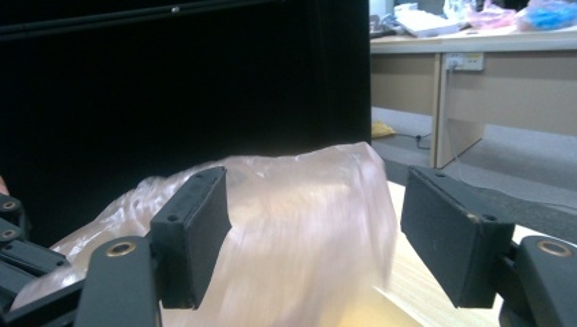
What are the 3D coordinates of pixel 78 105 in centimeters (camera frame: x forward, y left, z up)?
(79.9, 57.1, 15.8)

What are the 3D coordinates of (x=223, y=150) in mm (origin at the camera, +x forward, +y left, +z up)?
(1126, 244, 50)

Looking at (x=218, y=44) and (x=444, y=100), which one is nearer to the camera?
(x=218, y=44)

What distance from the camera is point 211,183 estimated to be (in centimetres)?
9.2

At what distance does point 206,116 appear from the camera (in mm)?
1045

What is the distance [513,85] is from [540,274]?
1667mm

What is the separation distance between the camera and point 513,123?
1.41m

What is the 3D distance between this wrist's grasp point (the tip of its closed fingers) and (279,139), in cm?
118.5

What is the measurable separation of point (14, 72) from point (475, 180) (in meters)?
1.98

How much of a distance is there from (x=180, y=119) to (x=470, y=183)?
1.55m

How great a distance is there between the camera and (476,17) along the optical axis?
58.40 inches

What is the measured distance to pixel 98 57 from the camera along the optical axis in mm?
804

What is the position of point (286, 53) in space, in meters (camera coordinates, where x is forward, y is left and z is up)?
(1.201, 0.007, 0.447)

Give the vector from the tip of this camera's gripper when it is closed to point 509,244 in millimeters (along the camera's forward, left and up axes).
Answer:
(-49, -39, -11)

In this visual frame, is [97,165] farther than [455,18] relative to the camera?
No

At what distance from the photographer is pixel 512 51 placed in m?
1.29

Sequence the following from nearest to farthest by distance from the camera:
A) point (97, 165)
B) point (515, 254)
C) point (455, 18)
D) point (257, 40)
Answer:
point (515, 254), point (97, 165), point (257, 40), point (455, 18)

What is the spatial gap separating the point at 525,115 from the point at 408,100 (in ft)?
1.86

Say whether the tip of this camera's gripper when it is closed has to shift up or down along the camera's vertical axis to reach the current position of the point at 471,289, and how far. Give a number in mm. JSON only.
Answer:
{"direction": "down", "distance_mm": 22}

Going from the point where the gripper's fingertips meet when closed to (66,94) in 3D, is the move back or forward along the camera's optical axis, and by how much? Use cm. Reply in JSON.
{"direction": "forward", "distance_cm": 66.5}

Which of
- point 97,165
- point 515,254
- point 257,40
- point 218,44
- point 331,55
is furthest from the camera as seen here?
point 331,55

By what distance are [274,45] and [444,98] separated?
1.00 metres

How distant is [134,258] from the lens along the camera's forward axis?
6.1 centimetres

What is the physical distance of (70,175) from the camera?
83.0 centimetres

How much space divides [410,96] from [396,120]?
701mm

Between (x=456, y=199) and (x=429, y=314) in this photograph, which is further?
(x=429, y=314)

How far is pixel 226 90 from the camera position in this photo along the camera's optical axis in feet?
3.52
